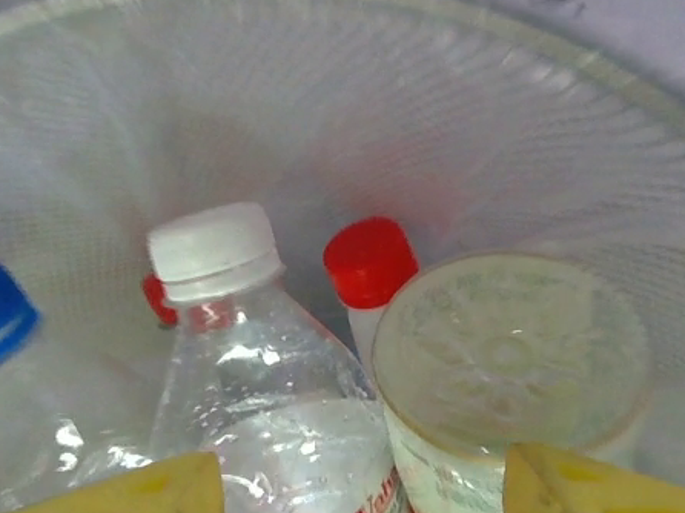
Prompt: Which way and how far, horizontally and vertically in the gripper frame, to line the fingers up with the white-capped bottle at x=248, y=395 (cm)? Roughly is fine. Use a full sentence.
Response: To line the gripper up with the white-capped bottle at x=248, y=395 in its own frame, it should move 3 cm to the left and 3 cm down.

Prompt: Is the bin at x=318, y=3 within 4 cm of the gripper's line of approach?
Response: No.

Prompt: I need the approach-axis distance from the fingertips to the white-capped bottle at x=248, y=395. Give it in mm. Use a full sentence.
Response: In the pointing direction, the distance still to close between the jaws and the white-capped bottle at x=248, y=395 is 52 mm.

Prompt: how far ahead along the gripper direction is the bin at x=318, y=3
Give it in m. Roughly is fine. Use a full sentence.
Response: The fingertips would draw even with the bin at x=318, y=3 after a forward move of 0.04 m.

